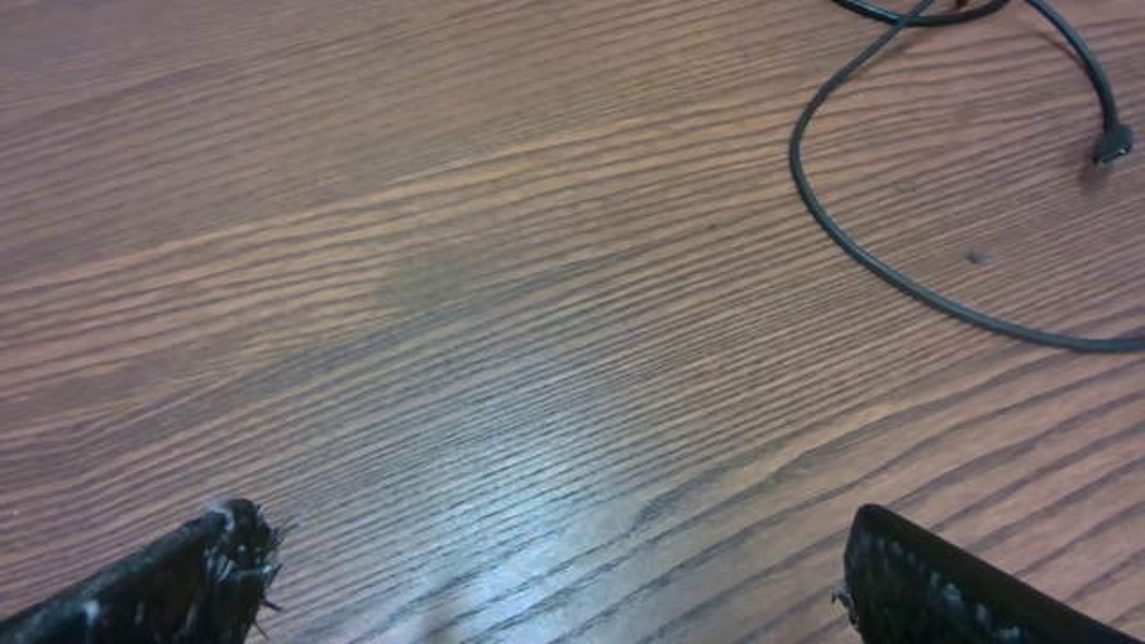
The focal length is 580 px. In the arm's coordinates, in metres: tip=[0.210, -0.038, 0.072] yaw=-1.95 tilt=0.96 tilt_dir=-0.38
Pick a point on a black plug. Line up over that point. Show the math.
Black plug: at (1115, 144)
Going straight down, the gripper lands at: (567, 587)
Offset right in the picture ≈ 0.237 m
Offset up in the picture ≈ 0.177 m
Picture right, in the arm's axes = (cos(yaw), sin(yaw)) = (cos(-1.95), sin(-1.95)) = (-0.370, -0.929)
Picture up, in the arm's axes = (-sin(yaw), cos(yaw)) = (0.929, -0.370)
Move = offset right × picture right + offset up × picture up = 0.237 × (-0.370, -0.929) + 0.177 × (0.929, -0.370) = (0.077, -0.286) m
New position = tip + move = (0.210, -0.038) + (0.077, -0.286) = (0.287, -0.324) m
Length of the move = √(0.077² + (-0.286)²) = 0.296 m
Lined up before moving (within 0.02 m)? 0.296 ≥ 0.02, so no
